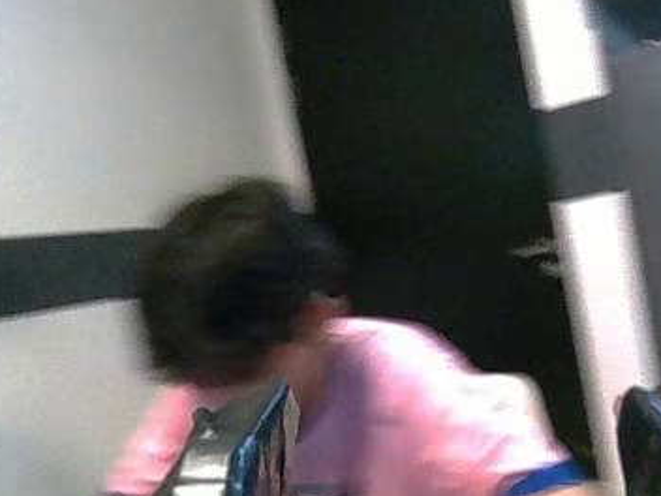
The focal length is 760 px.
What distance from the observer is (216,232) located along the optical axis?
641 mm

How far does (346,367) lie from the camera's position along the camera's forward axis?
0.71m

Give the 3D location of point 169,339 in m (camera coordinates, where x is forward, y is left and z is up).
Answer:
(0.622, 0.129, -0.075)

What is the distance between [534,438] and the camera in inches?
25.16

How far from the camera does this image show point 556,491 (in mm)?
588

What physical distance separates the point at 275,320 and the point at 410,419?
152 mm

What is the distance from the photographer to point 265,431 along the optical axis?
0.276 feet

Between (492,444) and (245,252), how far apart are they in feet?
0.86

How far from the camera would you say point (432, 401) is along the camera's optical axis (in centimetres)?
66.6

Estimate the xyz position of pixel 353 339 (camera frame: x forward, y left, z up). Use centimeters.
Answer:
(72.7, -2.3, -8.8)

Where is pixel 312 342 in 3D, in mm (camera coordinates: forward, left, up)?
(671, 15, -84)

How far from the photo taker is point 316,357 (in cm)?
68.1

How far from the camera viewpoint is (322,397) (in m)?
0.70

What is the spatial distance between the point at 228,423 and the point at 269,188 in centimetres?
61.1

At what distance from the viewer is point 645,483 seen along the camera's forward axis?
0.283ft
